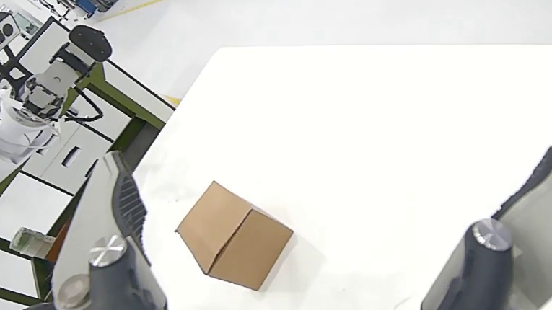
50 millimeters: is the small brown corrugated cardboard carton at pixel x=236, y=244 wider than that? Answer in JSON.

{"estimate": true}

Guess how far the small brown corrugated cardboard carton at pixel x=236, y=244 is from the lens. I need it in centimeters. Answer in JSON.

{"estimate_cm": 35.8}

